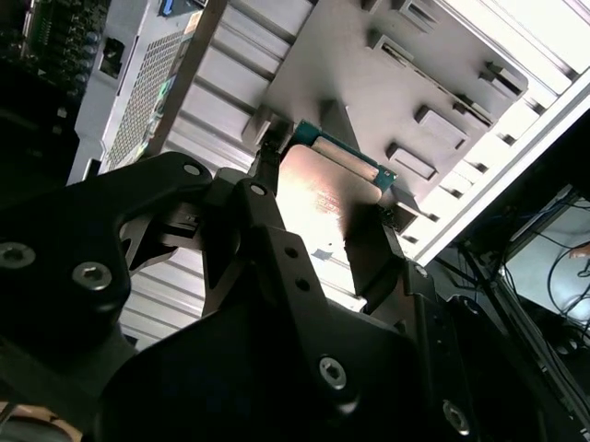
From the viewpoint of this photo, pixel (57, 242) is 66 mm away.
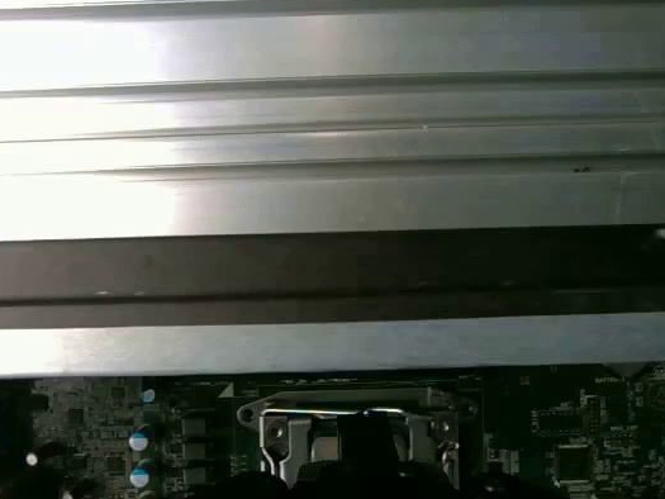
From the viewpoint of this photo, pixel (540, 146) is 237 mm away.
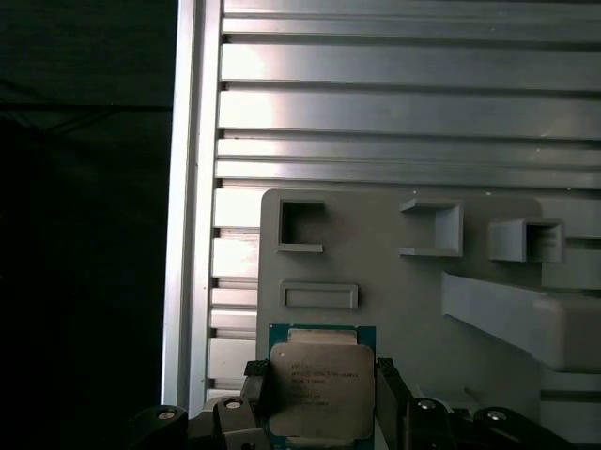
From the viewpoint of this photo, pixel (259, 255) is 290 mm away.
